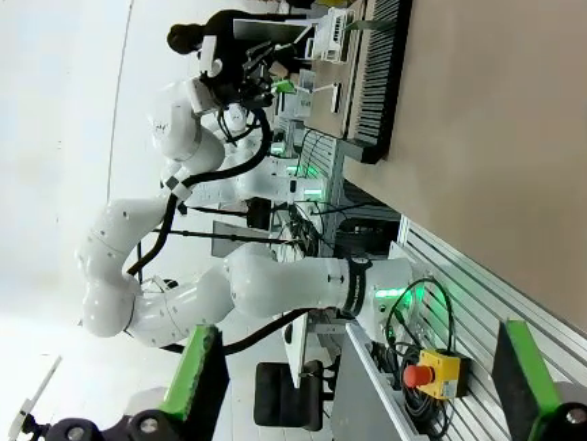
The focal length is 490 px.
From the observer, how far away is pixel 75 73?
451.7 centimetres

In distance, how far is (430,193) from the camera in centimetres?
66.7

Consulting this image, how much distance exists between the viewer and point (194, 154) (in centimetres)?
101.5

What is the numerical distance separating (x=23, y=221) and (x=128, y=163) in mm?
1432

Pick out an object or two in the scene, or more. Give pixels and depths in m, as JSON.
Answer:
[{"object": "rack", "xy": [384, 7], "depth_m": 0.917}]

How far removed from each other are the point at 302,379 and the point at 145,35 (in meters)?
3.585

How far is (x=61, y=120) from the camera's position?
463.7 cm

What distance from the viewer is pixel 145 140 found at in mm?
4851

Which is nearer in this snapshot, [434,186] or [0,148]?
[434,186]

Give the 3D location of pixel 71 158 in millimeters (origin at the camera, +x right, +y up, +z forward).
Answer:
(-2370, 630, 4784)

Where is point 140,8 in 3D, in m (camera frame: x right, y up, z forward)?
(-1.583, 2.087, 4.422)

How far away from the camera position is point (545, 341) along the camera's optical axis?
0.579m

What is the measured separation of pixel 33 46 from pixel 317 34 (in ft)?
11.325

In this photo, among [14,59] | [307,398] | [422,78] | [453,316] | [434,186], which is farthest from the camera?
[14,59]

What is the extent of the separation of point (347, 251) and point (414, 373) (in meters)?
1.584

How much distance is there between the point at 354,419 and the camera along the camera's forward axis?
117.5cm

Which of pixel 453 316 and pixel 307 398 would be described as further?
pixel 307 398

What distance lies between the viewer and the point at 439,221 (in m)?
0.627
